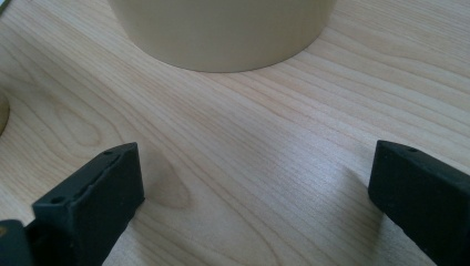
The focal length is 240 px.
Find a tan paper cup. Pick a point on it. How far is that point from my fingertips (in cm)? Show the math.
Where the fingertips would meet: pixel (253, 146), depth ≈ 11.2 cm
Tan paper cup: pixel (206, 36), depth ≈ 10.4 cm
Ahead = object depth − fingertip depth = 10.4 − 11.2 = -0.8 cm
Right of the fingertips ≈ -2.1 cm
Down from the fingertips ≈ -4.9 cm
Distance = √(ahead² + right² + down²) = √((-0.8)² + (-2.1)² + (-4.9)²) = 5.4 cm
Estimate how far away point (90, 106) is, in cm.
11.6
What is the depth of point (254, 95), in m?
0.12
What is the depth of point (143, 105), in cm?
11.6
